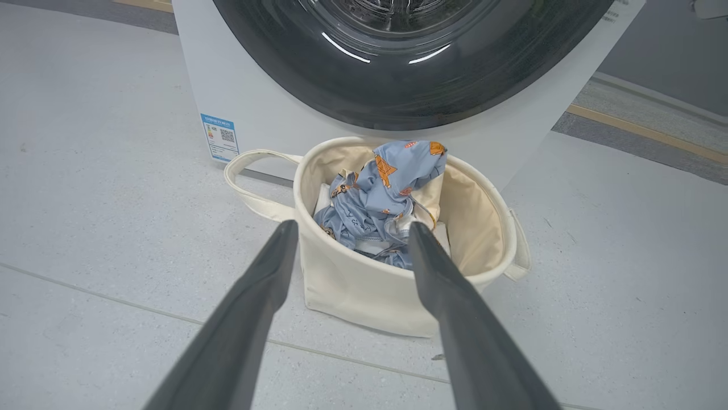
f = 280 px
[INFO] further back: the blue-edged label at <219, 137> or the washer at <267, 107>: The blue-edged label
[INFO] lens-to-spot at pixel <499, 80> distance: 35.1 centimetres
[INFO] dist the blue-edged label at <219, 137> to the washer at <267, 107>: 15.5 centimetres
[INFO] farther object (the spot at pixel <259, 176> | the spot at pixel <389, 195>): The spot at pixel <259, 176>
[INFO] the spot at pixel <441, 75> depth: 36.6 centimetres
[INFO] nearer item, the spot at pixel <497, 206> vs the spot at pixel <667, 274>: The spot at pixel <497, 206>
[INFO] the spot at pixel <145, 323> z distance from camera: 42.5 centimetres
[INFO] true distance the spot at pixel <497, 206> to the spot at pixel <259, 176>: 50.8 centimetres
